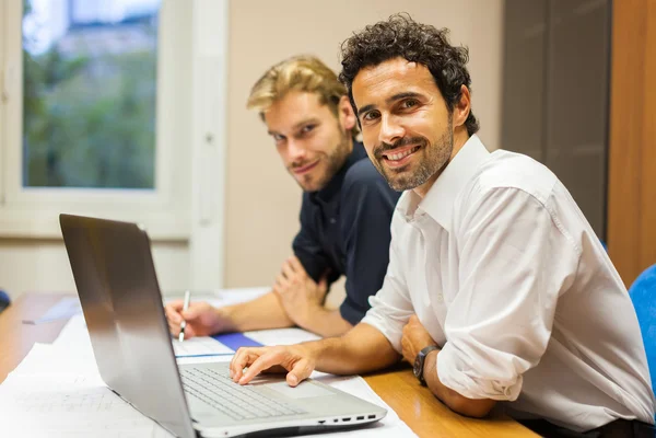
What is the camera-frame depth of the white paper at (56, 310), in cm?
189.1
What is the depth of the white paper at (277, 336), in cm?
162.4
